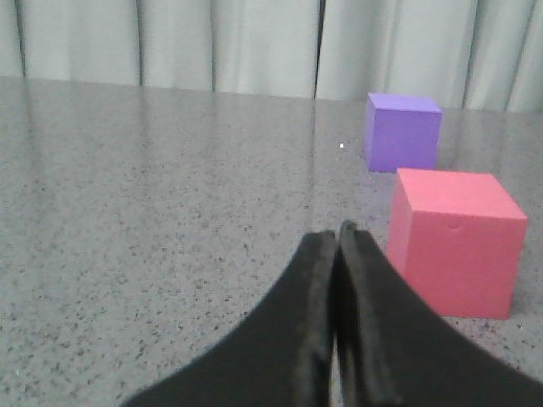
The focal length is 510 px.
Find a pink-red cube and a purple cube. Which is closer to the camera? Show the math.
Pink-red cube: at (456, 229), depth ≈ 26.7 cm
Purple cube: at (403, 122), depth ≈ 46.4 cm
Depths: 26.7 < 46.4
Answer: pink-red cube
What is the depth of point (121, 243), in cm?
32.2
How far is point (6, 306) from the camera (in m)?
0.26
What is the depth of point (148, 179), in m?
0.42
